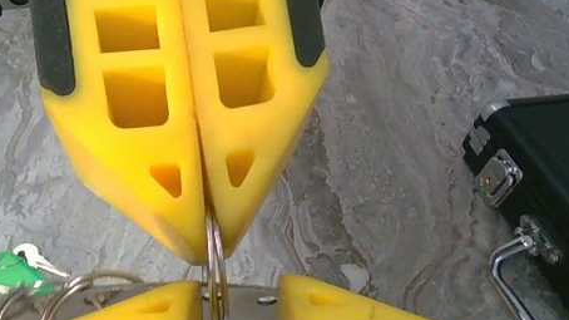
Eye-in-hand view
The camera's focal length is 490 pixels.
Q: Listing the green key seen at (x=6, y=269) and the metal handle seen at (x=523, y=244) by position from left to right, someone accidentally reversed the order. Which ended up last, the metal handle seen at (x=523, y=244) or the green key seen at (x=6, y=269)?
A. the metal handle
B. the green key
A: B
Q: If this photo were rotated 180 degrees, which side would the green key seen at (x=6, y=269) be on, left or right?
A. left
B. right
A: B
